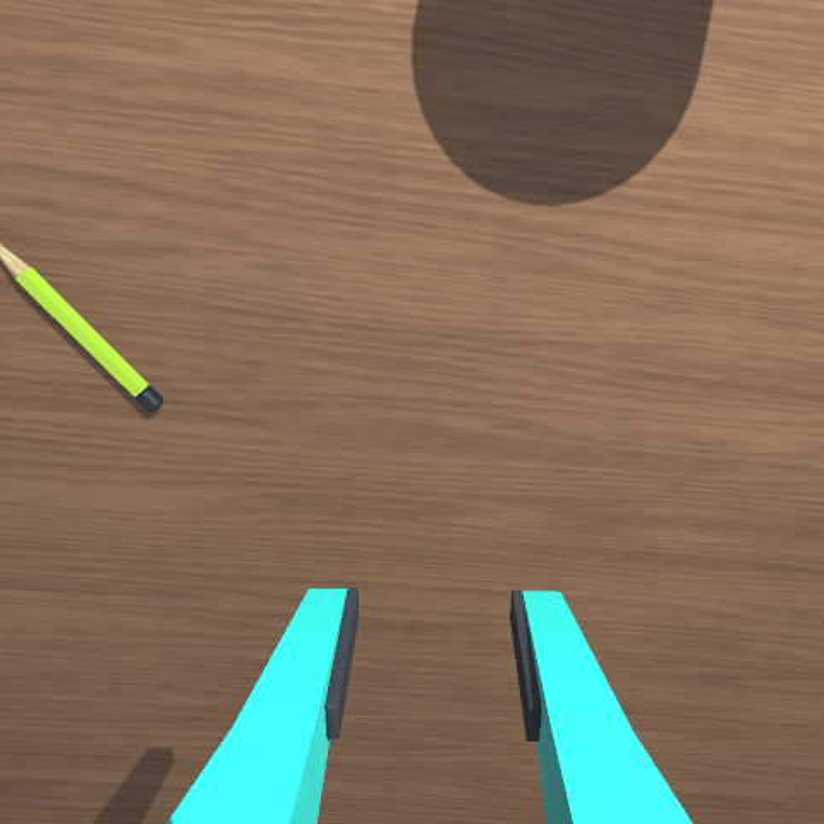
Move the jaws to point at the point at (546, 198): how far each way? Roughly is fine.
0.04 m right; 0.04 m up
whats the distance gripper tips -> the pencil at (78, 328)
Roughly is fine.
0.21 m
Quick check: fingertips to the point at (546, 198), along the approach axis, how far? Roughly is fine.
0.18 m
What's the distance to the point at (19, 601) from the camera position? Roughly is fine.
0.32 m
Tell me which way, left or right, the TCP should go for the point at (19, 601).
Left
